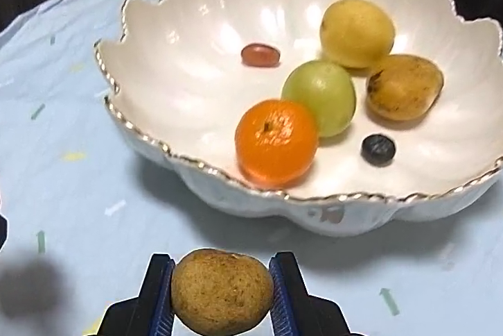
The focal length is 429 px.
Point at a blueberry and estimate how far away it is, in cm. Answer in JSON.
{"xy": [378, 149], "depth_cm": 24.7}
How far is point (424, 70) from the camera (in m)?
0.269
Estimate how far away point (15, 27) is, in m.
0.397
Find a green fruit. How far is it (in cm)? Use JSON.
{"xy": [320, 87], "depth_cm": 24.6}
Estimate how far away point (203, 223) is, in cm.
23.6
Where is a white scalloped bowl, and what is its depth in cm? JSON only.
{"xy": [160, 63], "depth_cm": 29.8}
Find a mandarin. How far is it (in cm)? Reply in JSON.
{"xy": [276, 142], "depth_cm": 22.2}
